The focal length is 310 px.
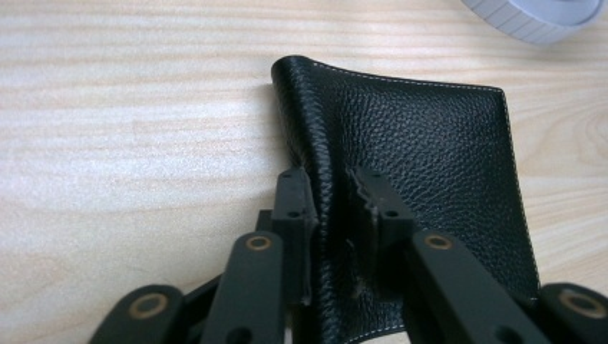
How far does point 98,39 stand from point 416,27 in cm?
14.7

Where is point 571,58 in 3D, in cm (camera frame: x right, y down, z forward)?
(19.2, -8.2, 22.2)

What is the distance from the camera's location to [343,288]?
86mm

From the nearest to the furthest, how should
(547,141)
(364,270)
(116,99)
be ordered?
1. (364,270)
2. (116,99)
3. (547,141)

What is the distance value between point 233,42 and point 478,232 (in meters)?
0.12

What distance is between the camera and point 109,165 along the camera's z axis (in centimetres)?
9.7

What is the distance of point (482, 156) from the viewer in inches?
4.98

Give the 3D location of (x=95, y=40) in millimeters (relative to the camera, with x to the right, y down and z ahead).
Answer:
(-70, -44, 103)

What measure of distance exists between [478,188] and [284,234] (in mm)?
87

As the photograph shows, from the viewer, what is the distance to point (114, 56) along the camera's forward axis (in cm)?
10.4

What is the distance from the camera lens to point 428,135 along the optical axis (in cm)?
11.6

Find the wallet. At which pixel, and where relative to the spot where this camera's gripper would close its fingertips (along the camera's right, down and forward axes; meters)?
(422, 151), offset (0.033, -0.015, -0.002)

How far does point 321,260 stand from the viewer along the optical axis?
3.33 inches

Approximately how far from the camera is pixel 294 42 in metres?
0.13

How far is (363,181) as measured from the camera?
0.287 ft

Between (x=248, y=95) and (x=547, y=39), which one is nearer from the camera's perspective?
(x=248, y=95)

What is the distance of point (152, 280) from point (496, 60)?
0.696 ft

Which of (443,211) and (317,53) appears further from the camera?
(317,53)
